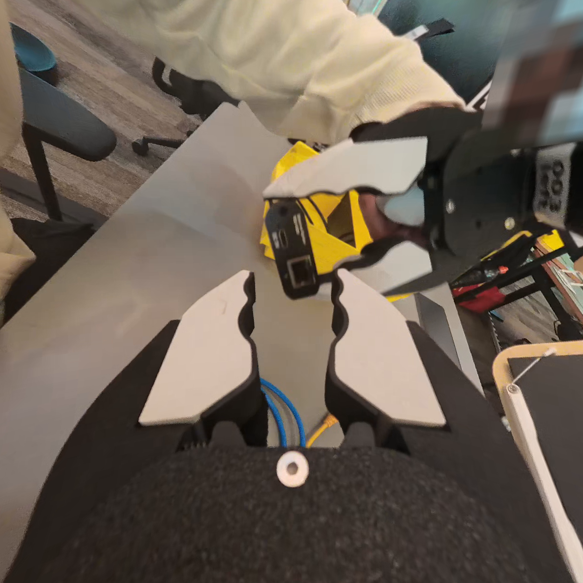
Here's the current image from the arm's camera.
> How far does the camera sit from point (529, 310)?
350.9 cm
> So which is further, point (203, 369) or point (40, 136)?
point (40, 136)
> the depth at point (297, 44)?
20.8 cm
